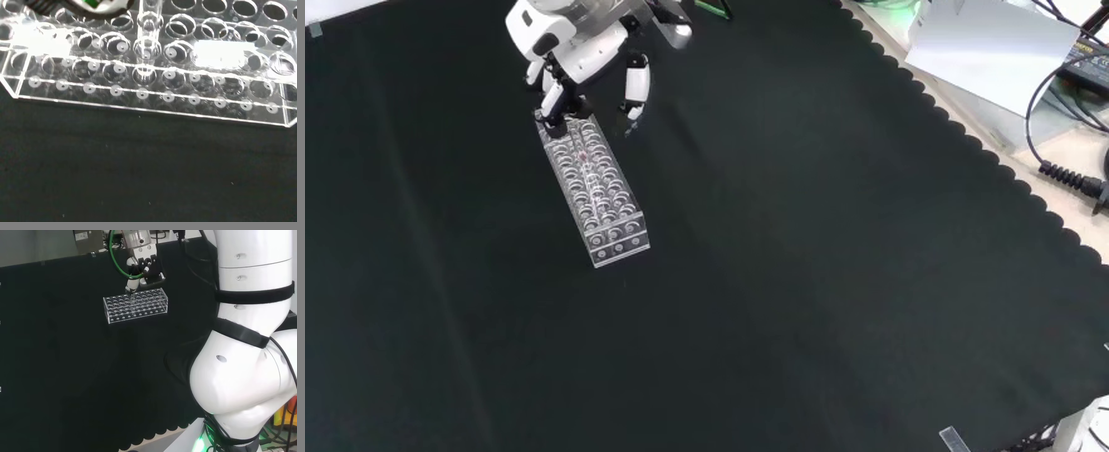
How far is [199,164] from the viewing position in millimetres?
240

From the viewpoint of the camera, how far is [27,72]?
22.5cm

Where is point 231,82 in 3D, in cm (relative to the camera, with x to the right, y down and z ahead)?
(6.8, -2.4, 23.5)

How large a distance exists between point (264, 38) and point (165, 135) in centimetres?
11.1

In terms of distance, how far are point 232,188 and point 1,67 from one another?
204 millimetres

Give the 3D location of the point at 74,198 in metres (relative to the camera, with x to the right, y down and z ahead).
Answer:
(-0.058, 0.067, 0.221)

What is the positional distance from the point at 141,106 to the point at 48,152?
0.087 metres

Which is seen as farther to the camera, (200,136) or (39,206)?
(200,136)

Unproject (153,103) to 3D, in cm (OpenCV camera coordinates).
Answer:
(0.4, -0.7, 25.8)

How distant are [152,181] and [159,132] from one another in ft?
0.141

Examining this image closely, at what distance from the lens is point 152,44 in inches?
8.29

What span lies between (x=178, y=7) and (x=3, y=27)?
12.9 centimetres

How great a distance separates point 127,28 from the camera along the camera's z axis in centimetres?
22.2

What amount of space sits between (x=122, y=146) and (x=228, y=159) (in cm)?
9.2

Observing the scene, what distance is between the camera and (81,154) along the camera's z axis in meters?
0.235

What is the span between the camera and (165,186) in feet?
0.754

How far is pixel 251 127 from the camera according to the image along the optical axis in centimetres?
25.9

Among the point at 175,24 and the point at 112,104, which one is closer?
the point at 175,24

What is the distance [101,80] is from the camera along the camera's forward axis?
0.225m

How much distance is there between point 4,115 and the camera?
24.4 cm
